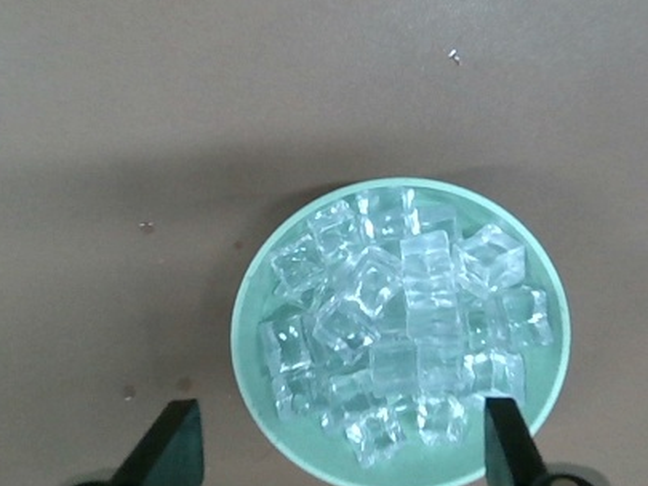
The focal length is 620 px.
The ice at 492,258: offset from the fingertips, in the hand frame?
5.6 centimetres to the right, 2.5 centimetres up, 8.9 centimetres forward
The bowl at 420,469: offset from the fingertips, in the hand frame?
2.8 centimetres to the right, 6.8 centimetres down, 9.2 centimetres forward
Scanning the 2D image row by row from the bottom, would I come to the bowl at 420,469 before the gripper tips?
yes
